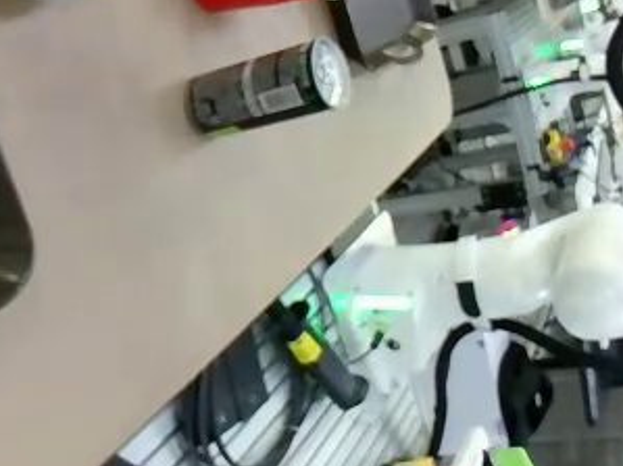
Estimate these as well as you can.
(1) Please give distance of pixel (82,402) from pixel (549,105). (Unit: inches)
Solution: about 87.3 inches
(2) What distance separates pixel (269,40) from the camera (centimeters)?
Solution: about 67.5 centimeters
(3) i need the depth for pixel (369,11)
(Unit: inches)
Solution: about 34.9 inches
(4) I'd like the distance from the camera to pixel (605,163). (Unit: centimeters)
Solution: about 244.2 centimeters
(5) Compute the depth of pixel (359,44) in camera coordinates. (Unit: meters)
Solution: about 0.787 meters
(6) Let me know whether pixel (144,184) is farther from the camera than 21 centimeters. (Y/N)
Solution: Y
